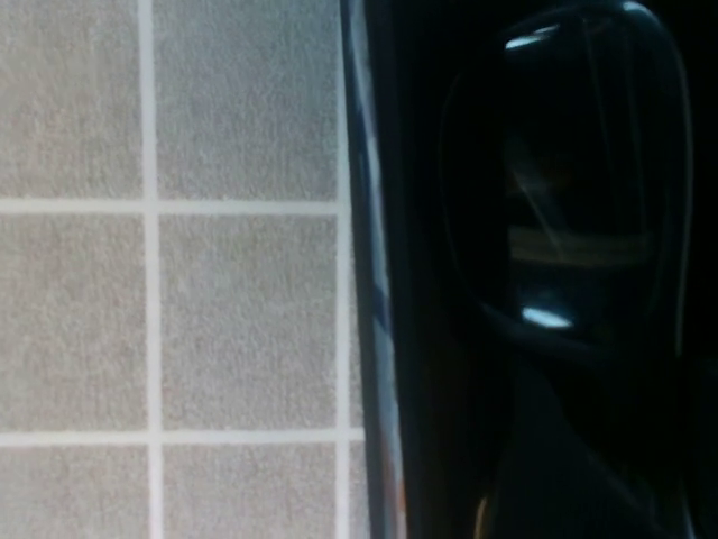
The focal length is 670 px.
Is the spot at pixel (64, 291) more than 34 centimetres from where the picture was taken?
no
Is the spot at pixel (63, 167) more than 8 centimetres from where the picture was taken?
yes
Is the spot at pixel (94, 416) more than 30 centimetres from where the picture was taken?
no
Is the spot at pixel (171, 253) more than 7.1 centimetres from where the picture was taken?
yes
